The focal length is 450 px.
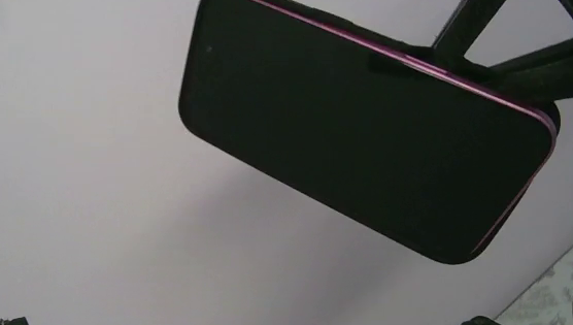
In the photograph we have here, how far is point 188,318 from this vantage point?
1.569 feet

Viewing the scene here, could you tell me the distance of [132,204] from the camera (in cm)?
44.7

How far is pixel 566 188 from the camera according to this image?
66.8 cm

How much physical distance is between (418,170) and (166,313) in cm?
37.2

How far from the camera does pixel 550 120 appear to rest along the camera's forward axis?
168mm

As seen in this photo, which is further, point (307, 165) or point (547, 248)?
point (547, 248)

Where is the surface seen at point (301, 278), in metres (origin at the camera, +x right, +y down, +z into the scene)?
(0.016, 0.136, 0.526)

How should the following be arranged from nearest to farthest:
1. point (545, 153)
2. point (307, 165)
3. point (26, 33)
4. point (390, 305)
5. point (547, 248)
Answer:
point (545, 153)
point (307, 165)
point (26, 33)
point (390, 305)
point (547, 248)

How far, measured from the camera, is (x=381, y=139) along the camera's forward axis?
189mm

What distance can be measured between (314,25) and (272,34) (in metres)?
0.02

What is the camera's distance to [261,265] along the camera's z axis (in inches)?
19.94

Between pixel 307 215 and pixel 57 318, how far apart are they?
0.29m

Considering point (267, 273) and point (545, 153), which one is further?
point (267, 273)

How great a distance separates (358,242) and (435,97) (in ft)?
1.30

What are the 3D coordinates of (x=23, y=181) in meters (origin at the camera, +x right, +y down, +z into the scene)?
(-0.254, 0.017, 0.402)

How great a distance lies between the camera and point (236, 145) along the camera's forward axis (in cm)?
21.6

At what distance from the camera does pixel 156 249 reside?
46.0cm

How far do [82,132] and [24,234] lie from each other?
116 mm

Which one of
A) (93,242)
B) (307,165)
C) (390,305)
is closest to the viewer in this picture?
(307,165)

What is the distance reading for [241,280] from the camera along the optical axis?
1.636 ft

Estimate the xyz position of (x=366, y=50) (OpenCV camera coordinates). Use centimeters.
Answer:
(3.0, -4.3, 17.7)

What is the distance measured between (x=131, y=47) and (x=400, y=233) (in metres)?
0.34
